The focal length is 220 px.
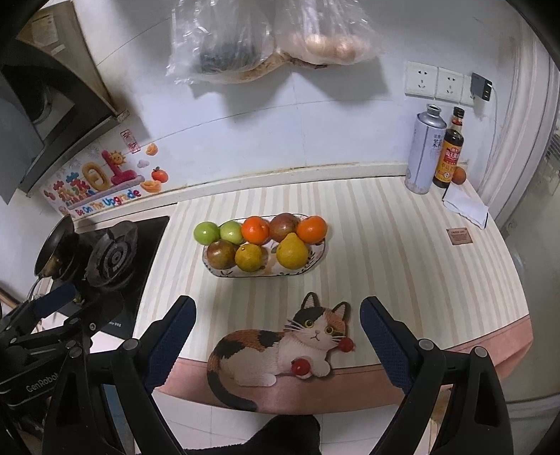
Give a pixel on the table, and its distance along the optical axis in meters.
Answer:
(403, 252), 0.427 meters

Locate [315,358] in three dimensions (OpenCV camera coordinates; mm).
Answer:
(62, 228, 332)

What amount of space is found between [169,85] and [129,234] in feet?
1.430

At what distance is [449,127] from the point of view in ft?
1.346

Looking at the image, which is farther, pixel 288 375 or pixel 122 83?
pixel 122 83

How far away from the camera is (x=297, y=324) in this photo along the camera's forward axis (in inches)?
14.95

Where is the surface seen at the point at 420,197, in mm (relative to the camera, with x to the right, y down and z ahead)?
(385, -86, 510)

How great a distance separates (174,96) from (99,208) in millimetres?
650

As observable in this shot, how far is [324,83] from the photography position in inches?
15.79

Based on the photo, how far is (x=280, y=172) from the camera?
599 mm

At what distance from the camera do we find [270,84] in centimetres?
40.8

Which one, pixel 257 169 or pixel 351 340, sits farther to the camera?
pixel 257 169

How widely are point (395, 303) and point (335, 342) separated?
0.451ft

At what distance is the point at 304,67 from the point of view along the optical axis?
1.228 ft

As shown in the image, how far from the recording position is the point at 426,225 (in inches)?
17.87

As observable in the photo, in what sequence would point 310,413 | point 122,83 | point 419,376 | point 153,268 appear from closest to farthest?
1. point 419,376
2. point 310,413
3. point 122,83
4. point 153,268

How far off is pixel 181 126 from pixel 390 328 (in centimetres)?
58.7

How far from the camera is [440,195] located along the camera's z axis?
503 millimetres

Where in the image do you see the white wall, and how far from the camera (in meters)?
(314, 130), 0.501 meters
